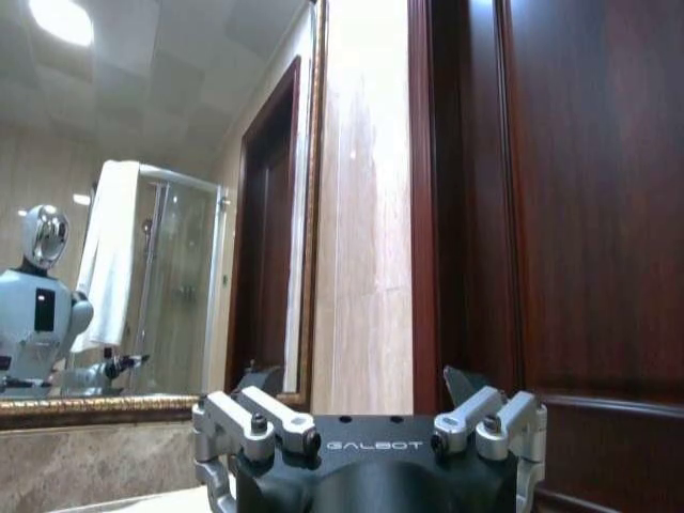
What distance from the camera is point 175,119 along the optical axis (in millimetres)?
2139

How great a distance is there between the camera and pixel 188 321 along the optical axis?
2.326m

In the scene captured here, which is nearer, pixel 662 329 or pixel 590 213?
pixel 662 329

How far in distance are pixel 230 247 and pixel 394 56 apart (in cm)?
146.9

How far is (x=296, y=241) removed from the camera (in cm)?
141.6

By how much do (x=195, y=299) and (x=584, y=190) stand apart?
219.7cm

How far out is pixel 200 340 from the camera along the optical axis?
2.316m

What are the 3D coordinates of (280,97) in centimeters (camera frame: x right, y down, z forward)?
(-32.6, -60.9, 174.6)

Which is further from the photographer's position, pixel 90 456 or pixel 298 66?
pixel 298 66

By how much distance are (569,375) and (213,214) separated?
229.6 centimetres

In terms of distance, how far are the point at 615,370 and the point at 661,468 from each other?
0.116 meters

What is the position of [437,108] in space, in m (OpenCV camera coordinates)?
(0.234, -0.290, 0.889)

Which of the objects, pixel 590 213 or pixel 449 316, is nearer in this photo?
pixel 590 213

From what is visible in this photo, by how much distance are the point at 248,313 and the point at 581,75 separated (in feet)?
5.605

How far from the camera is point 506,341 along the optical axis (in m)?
0.753

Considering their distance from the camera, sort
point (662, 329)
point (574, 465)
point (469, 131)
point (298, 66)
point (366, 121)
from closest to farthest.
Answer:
point (662, 329) → point (574, 465) → point (469, 131) → point (366, 121) → point (298, 66)

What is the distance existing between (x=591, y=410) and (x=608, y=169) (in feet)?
1.076

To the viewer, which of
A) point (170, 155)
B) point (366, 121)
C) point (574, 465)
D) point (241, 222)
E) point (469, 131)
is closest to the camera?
point (574, 465)

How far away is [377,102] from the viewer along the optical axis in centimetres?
110.5

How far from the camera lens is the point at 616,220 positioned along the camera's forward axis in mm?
617

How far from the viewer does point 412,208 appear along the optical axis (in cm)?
87.7

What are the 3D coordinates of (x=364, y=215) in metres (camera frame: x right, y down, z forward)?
(0.060, -0.105, 1.091)

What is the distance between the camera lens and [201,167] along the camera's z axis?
2740 millimetres
